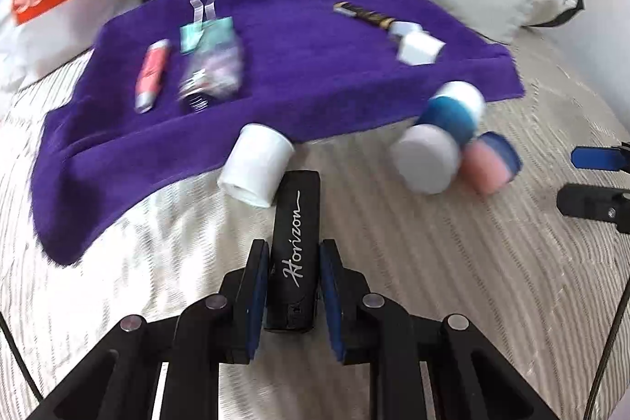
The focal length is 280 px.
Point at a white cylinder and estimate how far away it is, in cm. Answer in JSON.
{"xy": [257, 164], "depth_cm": 13.0}
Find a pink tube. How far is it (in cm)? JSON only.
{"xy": [153, 74], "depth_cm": 18.8}
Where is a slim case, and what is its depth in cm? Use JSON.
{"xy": [297, 239], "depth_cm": 12.0}
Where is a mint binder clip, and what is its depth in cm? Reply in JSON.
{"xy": [203, 30], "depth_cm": 21.2}
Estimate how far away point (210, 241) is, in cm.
13.6
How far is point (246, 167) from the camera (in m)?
0.129
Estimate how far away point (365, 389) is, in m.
0.094
